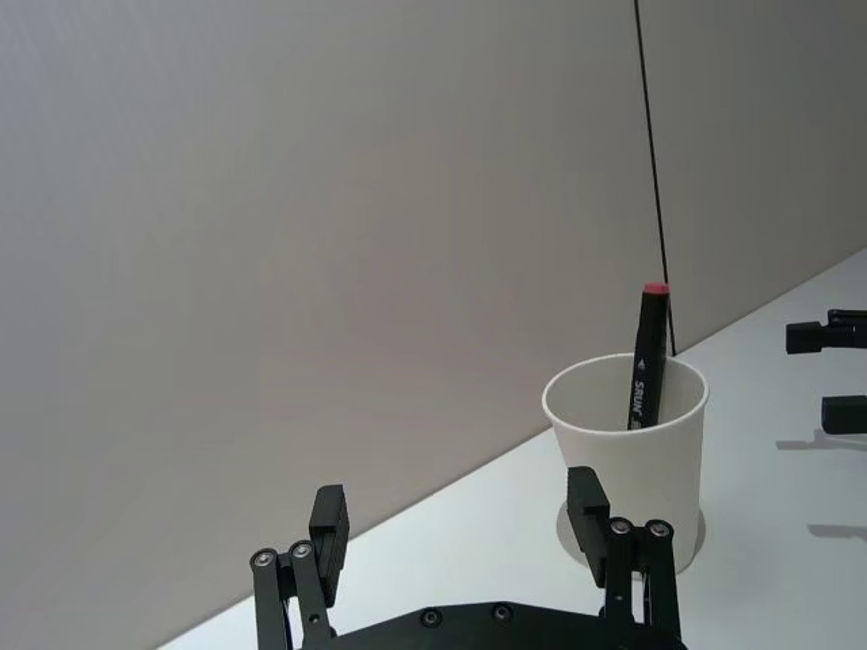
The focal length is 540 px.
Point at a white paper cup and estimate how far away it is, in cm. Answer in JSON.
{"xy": [627, 454], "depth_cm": 26.9}
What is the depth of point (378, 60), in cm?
34.2
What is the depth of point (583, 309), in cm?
46.3
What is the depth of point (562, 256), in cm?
44.1
